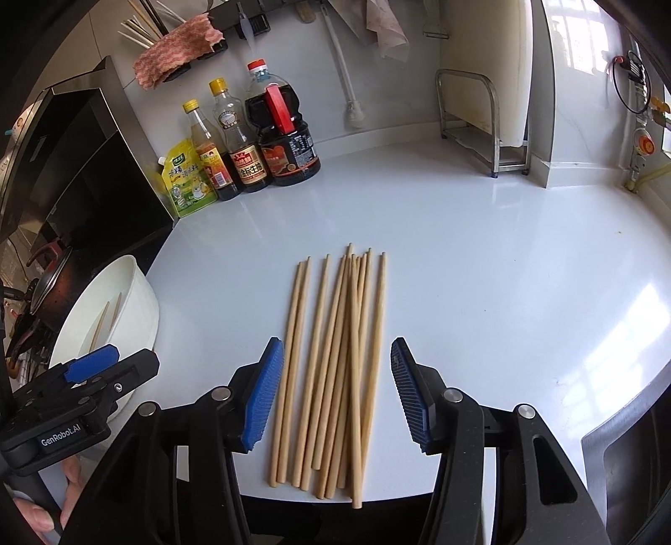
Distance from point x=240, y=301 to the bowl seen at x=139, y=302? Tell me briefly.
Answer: Around 14.1 cm.
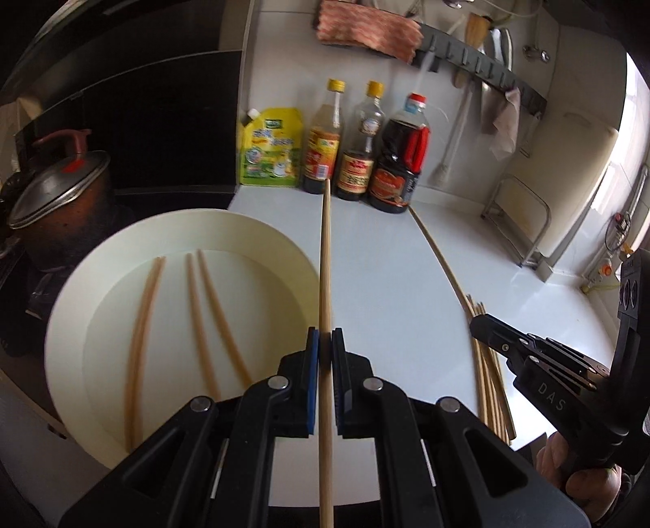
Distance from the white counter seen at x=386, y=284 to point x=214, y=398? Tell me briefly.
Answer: Around 26.9 cm.
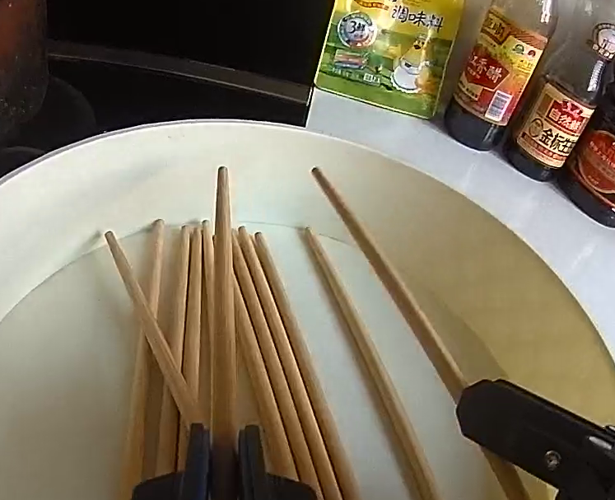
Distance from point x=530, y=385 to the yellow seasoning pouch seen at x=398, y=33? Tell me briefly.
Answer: Around 36.1 cm.
